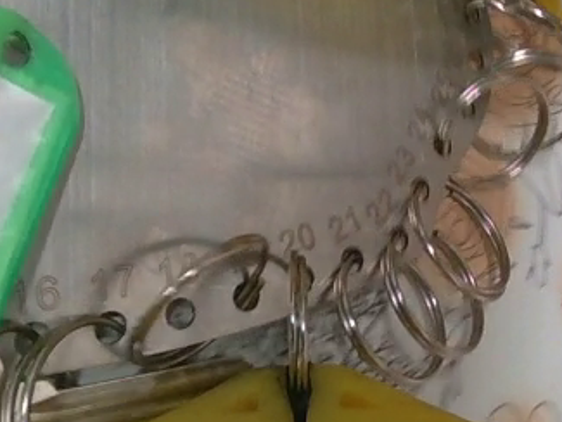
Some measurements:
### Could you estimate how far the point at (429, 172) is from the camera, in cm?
Close to 11.9 cm.

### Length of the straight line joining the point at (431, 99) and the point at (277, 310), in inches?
1.9 in or so.

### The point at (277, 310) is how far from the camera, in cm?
The depth is 10.3 cm.

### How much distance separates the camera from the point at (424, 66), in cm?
Roughly 12.0 cm from the viewpoint.

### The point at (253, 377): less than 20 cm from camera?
yes

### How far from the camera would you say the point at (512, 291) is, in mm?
I'd estimate 130 mm.

